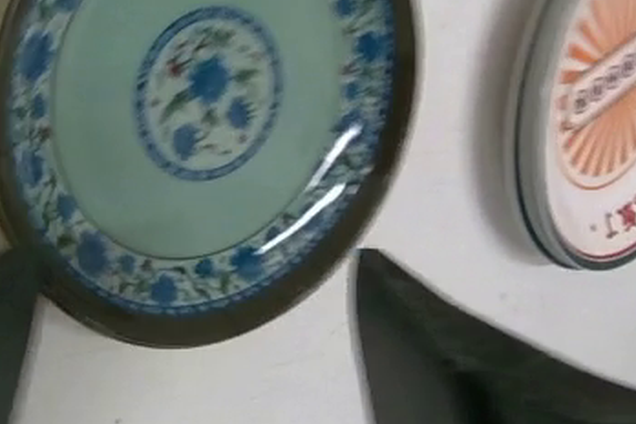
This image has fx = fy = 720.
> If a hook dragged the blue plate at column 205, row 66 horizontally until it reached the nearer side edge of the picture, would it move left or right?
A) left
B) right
A
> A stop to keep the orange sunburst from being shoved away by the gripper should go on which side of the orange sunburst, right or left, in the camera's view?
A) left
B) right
B
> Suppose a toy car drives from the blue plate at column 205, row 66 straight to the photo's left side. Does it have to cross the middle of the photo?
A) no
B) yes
A
